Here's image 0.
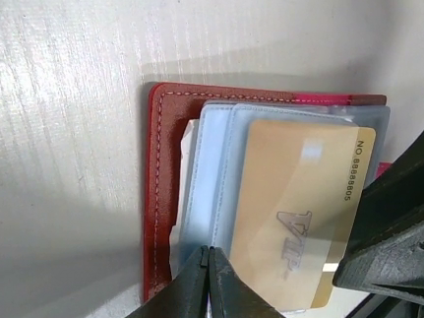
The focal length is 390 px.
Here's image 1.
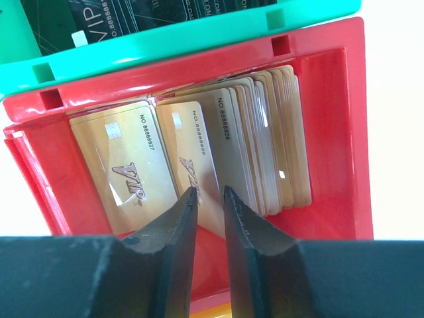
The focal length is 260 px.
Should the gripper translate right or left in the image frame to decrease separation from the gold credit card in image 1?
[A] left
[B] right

A

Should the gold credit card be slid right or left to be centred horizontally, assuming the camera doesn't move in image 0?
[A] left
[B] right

A

